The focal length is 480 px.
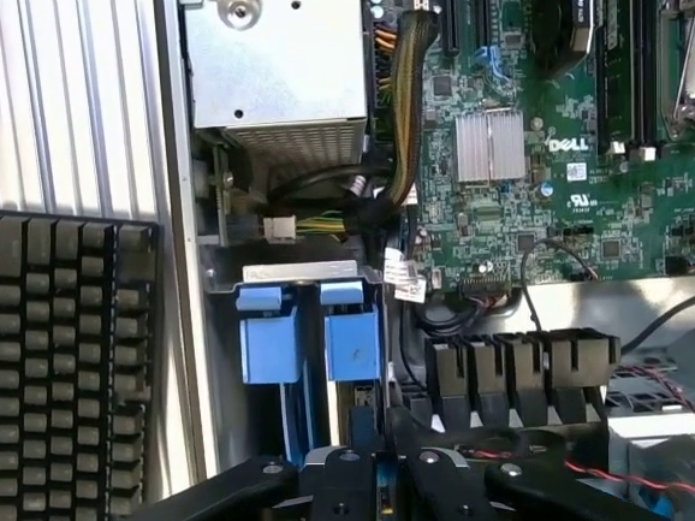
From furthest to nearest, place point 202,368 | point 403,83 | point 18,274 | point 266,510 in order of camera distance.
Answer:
point 18,274
point 403,83
point 202,368
point 266,510

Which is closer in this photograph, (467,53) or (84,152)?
(467,53)

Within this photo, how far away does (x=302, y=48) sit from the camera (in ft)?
0.560

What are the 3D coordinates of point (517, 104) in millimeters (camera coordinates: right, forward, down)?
(114, 319, -104)

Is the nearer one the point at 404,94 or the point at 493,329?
the point at 404,94

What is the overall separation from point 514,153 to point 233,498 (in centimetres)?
28.2

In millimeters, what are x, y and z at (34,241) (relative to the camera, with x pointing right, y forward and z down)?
(-208, 310, -13)

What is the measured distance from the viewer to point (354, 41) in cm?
17.0

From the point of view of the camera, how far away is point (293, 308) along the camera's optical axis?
0.194 metres

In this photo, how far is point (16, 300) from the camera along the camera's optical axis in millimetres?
312

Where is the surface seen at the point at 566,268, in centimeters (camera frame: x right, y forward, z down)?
(15.1, 32.6, 0.6)

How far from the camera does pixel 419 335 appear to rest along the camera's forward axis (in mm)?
330

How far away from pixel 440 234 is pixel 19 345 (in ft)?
0.970

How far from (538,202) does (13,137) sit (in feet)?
1.230

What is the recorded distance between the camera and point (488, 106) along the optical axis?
318 millimetres

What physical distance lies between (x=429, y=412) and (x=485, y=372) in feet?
0.120

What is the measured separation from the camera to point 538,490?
0.294ft

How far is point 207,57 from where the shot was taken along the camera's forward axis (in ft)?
0.560

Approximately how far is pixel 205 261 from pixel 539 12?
0.255 m

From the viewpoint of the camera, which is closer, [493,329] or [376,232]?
[376,232]

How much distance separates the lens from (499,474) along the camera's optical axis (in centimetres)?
9.6

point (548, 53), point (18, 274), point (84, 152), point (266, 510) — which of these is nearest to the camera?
point (266, 510)

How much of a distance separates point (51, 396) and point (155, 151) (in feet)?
0.614
